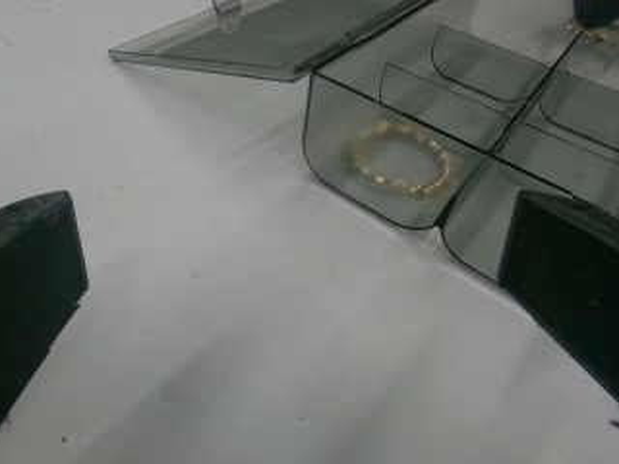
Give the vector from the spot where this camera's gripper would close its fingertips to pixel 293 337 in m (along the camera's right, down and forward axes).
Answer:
(0.000, 0.037, 0.021)

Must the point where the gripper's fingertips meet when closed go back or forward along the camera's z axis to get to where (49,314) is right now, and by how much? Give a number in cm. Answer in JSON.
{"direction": "back", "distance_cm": 4.2}

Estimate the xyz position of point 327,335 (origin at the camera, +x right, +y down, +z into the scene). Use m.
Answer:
(0.005, 0.032, 0.131)

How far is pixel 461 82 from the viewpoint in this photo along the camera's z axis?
0.243 m

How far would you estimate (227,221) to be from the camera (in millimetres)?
154

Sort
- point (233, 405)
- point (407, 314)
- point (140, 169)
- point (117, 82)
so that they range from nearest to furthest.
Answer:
1. point (233, 405)
2. point (407, 314)
3. point (140, 169)
4. point (117, 82)

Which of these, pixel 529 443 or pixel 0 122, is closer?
pixel 529 443

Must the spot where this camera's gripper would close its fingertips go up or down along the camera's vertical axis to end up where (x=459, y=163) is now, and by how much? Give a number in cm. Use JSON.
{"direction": "up", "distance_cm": 2.1}

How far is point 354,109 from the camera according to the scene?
149 mm

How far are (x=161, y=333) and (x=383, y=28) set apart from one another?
0.145 m

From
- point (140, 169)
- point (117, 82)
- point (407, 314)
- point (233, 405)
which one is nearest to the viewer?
point (233, 405)

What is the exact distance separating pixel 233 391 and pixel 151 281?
45 mm

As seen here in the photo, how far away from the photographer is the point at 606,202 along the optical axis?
0.625 ft

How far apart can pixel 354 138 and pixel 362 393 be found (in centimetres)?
9.0

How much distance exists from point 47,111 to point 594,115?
0.906 feet

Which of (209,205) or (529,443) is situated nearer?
(529,443)

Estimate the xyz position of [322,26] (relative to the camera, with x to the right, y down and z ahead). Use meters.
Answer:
(0.007, -0.130, 0.267)

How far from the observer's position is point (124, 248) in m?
0.139

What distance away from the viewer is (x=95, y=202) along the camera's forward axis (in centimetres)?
15.0

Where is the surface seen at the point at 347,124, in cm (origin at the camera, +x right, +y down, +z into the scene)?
(1.3, -3.9, 15.3)

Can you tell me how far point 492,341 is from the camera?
13.9cm

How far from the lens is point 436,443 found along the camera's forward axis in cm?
11.6

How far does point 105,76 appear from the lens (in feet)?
0.661

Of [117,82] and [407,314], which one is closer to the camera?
[407,314]

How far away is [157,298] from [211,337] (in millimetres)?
22

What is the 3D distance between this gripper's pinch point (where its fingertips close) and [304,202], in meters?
0.059

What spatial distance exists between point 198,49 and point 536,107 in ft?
0.612
